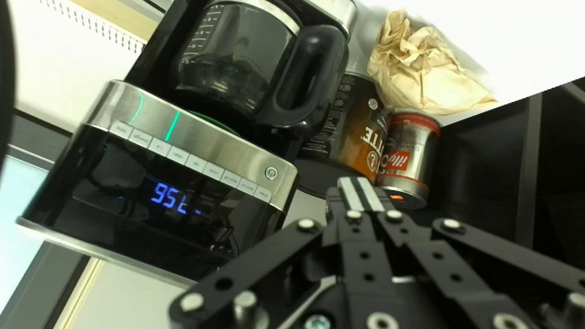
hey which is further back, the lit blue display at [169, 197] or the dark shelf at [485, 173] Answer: the dark shelf
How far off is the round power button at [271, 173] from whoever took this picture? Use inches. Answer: 12.1 inches
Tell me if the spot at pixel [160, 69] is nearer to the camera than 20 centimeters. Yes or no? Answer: no
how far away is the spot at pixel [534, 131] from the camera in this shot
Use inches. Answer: 17.0 inches
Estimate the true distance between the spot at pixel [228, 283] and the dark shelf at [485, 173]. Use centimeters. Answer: 47.9 centimeters
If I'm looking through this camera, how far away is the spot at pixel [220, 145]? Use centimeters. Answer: 29.3 centimeters
